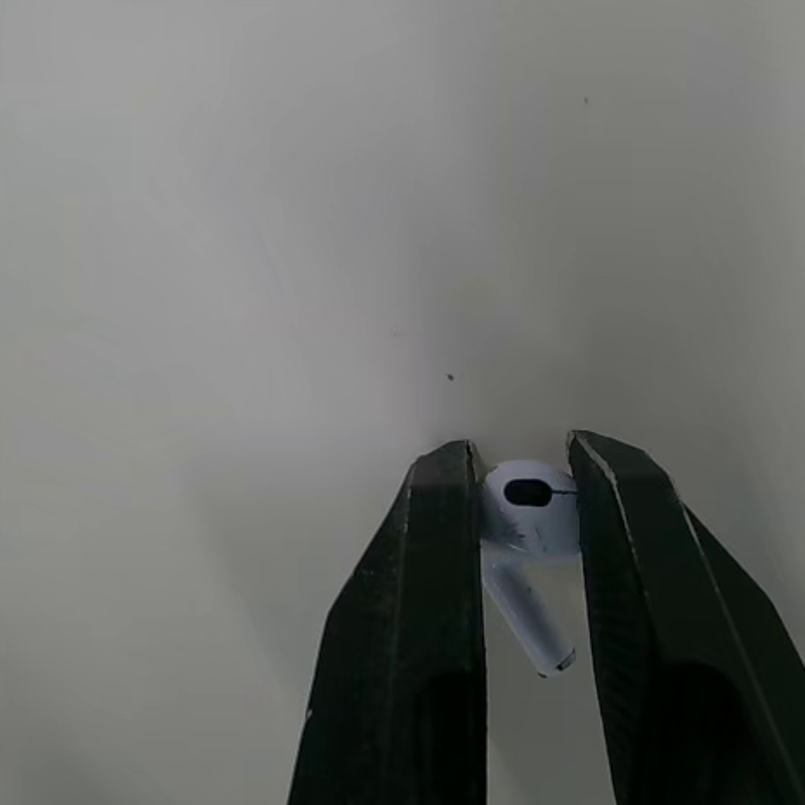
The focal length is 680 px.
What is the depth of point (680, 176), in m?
0.090
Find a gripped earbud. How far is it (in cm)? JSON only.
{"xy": [533, 512], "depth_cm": 9.2}
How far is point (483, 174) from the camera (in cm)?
9.1
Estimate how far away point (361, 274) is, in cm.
9.6
